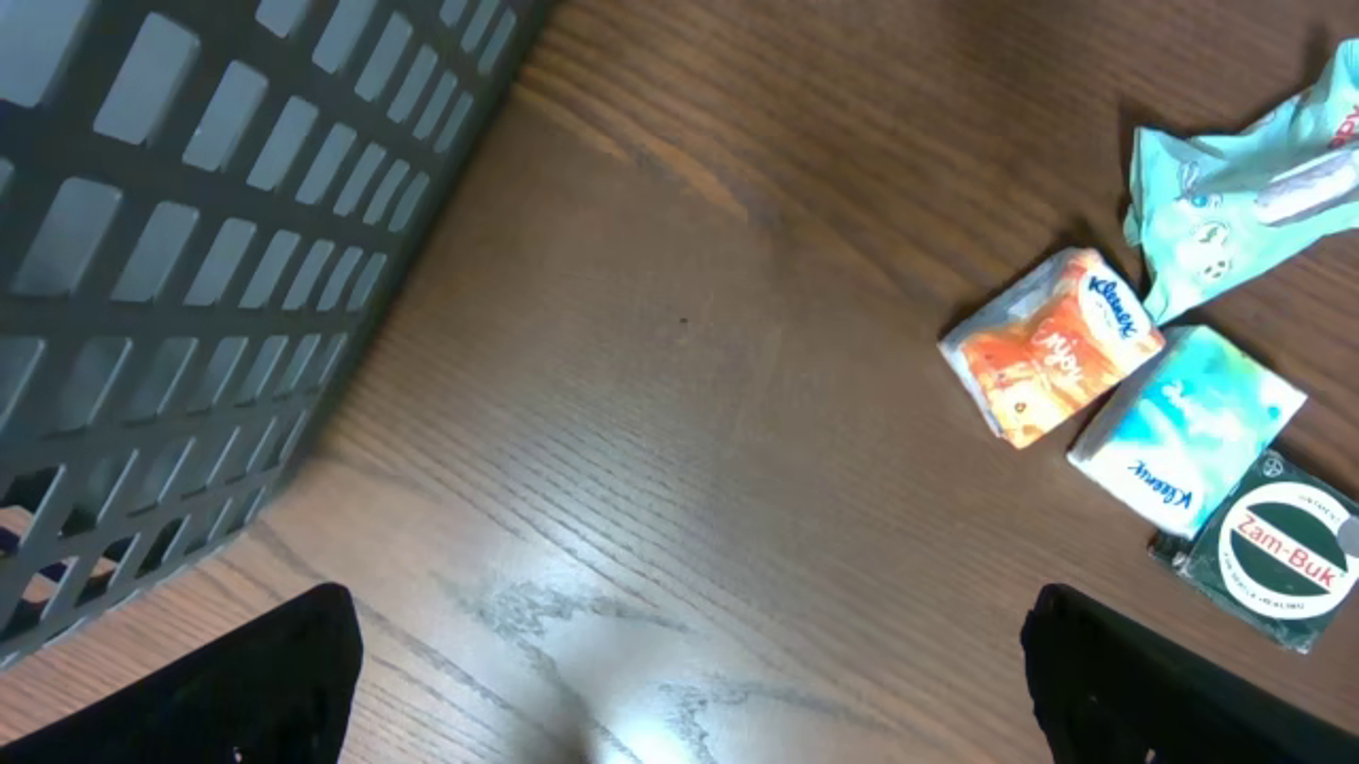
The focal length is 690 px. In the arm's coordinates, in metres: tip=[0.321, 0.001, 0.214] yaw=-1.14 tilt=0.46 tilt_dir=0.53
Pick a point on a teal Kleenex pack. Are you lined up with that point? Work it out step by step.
Teal Kleenex pack: at (1185, 425)
Spot straight below the gripper: (703, 456)
Offset right in the picture ≈ 0.194 m
Offset up in the picture ≈ 0.019 m
Picture right, in the arm's axes = (cos(yaw), sin(yaw)) = (cos(-1.14), sin(-1.14)) = (0.418, -0.909)
Picture up, in the arm's axes = (-sin(yaw), cos(yaw)) = (0.909, 0.418)
Move = offset right · picture right + offset up · picture up = 0.194 · (0.418, -0.909) + 0.019 · (0.909, 0.418) = (0.098, -0.168) m
Target = tip + move = (0.321, 0.001) + (0.098, -0.168) = (0.419, -0.167) m
Distance to move = √(0.098² + (-0.168)²) = 0.194 m
Lined up (within 0.02 m)? 0.194 ≥ 0.02, so no
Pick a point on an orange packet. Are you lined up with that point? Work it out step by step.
Orange packet: at (1058, 338)
Spot straight below the gripper: (703, 456)
Offset right in the picture ≈ 0.141 m
Offset up in the picture ≈ 0.053 m
Picture right, in the arm's axes = (cos(yaw), sin(yaw)) = (cos(-1.14), sin(-1.14)) = (0.418, -0.909)
Picture up, in the arm's axes = (-sin(yaw), cos(yaw)) = (0.909, 0.418)
Move = offset right · picture right + offset up · picture up = 0.141 · (0.418, -0.909) + 0.053 · (0.909, 0.418) = (0.107, -0.106) m
Target = tip + move = (0.321, 0.001) + (0.107, -0.106) = (0.428, -0.105) m
Distance to move = √(0.107² + (-0.106)²) = 0.151 m
Lined up (within 0.02 m)? 0.151 ≥ 0.02, so no
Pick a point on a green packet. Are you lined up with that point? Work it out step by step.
Green packet: at (1270, 563)
Spot straight below the gripper: (703, 456)
Offset right in the picture ≈ 0.232 m
Offset up in the picture ≈ -0.037 m
Picture right, in the arm's axes = (cos(yaw), sin(yaw)) = (cos(-1.14), sin(-1.14)) = (0.418, -0.909)
Picture up, in the arm's axes = (-sin(yaw), cos(yaw)) = (0.909, 0.418)
Move = offset right · picture right + offset up · picture up = 0.232 · (0.418, -0.909) + (-0.037) · (0.909, 0.418) = (0.063, -0.226) m
Target = tip + move = (0.321, 0.001) + (0.063, -0.226) = (0.384, -0.225) m
Distance to move = √(0.063² + (-0.226)²) = 0.235 m
Lined up (within 0.02 m)? 0.235 ≥ 0.02, so no
